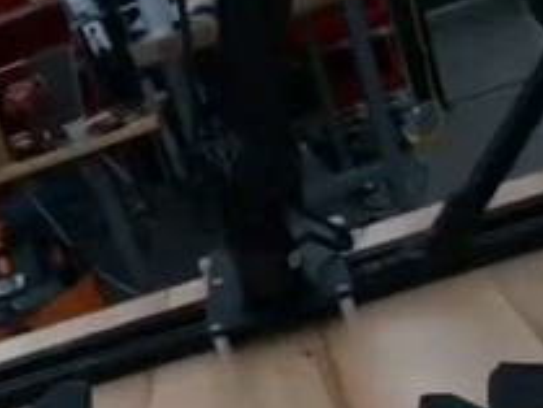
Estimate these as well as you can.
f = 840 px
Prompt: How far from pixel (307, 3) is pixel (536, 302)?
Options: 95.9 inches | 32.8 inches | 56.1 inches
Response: 95.9 inches

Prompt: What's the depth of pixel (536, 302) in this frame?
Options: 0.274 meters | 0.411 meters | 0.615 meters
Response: 0.615 meters

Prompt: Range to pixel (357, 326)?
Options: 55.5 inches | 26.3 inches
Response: 26.3 inches

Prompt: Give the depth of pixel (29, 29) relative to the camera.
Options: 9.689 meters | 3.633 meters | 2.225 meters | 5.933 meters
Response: 3.633 meters

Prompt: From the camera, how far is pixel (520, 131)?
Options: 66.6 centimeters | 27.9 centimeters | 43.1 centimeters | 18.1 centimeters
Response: 66.6 centimeters

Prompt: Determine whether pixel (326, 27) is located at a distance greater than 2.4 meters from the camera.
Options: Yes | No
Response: Yes

